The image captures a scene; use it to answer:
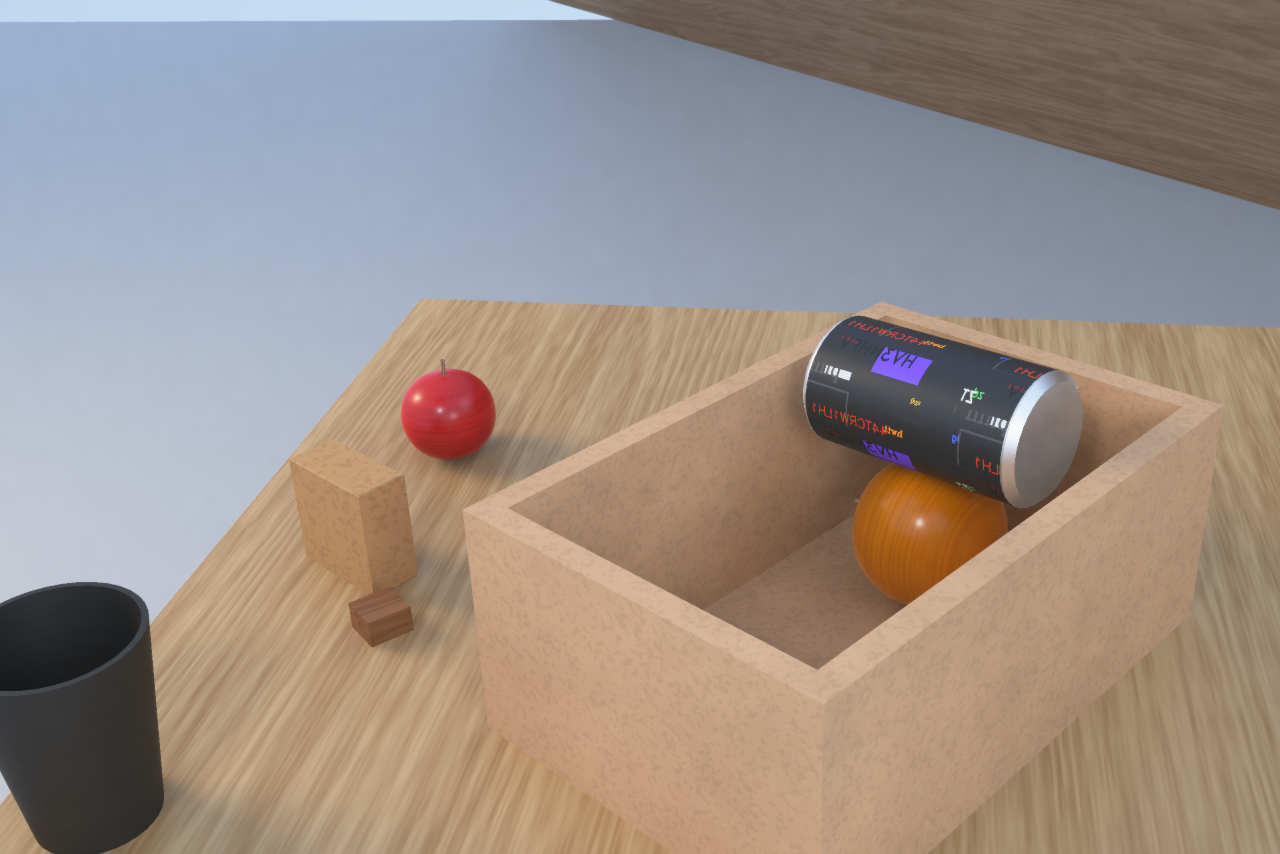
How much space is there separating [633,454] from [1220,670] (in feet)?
0.993

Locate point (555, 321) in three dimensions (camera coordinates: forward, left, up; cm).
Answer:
(111.1, 6.5, 8.1)

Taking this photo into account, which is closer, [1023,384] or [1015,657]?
[1015,657]

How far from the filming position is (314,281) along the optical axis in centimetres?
298.1

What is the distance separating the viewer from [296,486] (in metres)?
0.802

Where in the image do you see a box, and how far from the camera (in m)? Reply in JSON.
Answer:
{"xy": [354, 516], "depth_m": 0.766}

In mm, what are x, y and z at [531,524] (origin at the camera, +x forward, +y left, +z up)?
(616, 46, -42)

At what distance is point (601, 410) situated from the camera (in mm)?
974

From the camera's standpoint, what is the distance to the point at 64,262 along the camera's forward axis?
123.93 inches

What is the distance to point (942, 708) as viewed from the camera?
22.39 inches

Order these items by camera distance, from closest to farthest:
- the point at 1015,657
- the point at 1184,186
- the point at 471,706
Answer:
1. the point at 1015,657
2. the point at 471,706
3. the point at 1184,186

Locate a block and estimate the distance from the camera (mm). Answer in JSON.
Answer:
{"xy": [381, 616], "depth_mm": 744}

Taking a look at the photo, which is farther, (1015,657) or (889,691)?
(1015,657)

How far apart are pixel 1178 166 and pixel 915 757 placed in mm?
3025

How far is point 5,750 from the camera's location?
1.926ft

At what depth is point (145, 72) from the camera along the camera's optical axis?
4.698m

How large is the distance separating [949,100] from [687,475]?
333.8 centimetres

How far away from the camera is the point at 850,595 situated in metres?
0.763

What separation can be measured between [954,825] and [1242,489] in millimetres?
348
